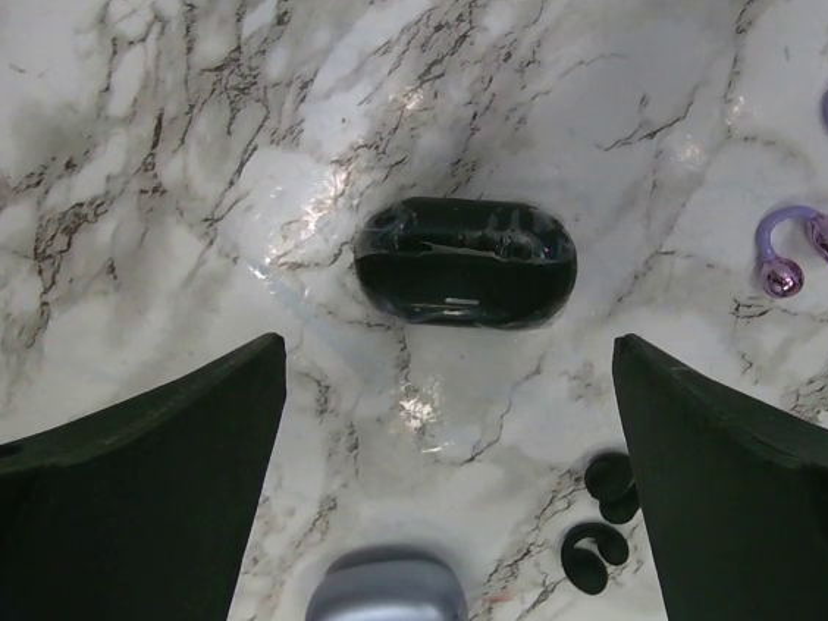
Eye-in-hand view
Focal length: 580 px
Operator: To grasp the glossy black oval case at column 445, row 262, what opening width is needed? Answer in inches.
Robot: 1.4 in
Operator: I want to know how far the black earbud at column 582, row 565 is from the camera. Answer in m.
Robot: 0.220 m
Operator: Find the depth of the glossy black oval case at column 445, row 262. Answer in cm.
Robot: 16.3 cm
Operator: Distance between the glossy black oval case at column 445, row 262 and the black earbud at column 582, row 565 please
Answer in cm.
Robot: 13.8 cm
